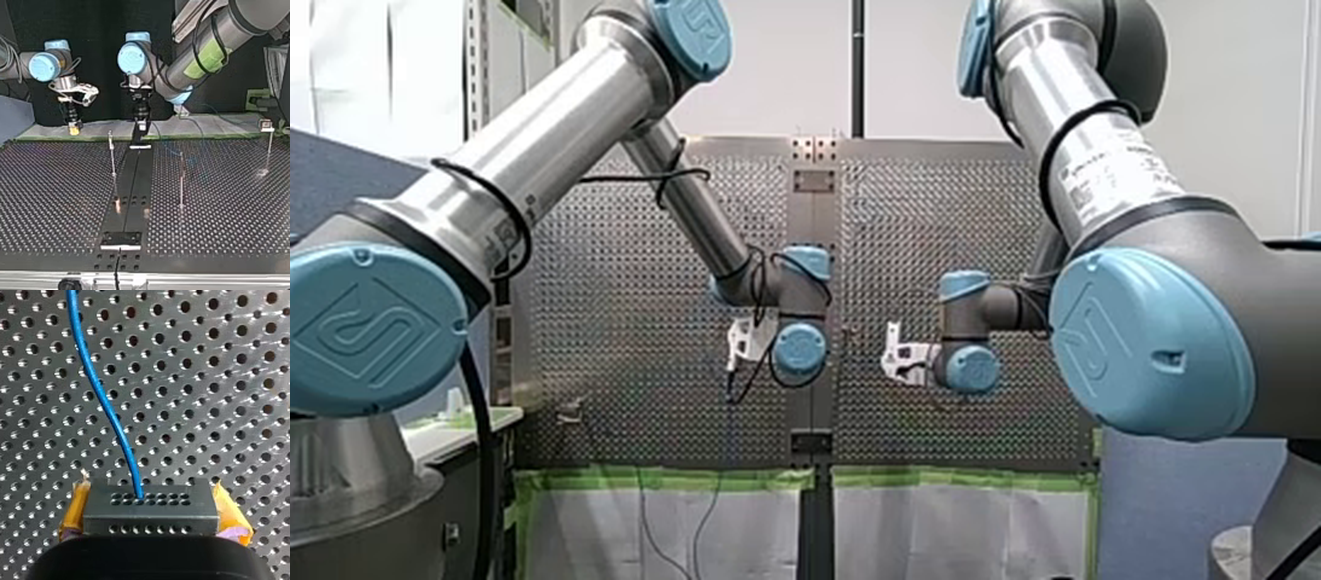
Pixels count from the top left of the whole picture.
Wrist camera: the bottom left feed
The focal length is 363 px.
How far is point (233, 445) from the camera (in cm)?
29.6
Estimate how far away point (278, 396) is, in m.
0.278
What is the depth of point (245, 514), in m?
0.317
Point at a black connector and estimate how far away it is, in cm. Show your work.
Pixel: (150, 503)
Edge pixels: (85, 506), (215, 506)
Size in pixels = 215 - 85 = 130 px
True size ≈ 4.0 cm
Depth = focal length · true size / size in pixels = 363 · 4.0 / 130 = 11.2 cm
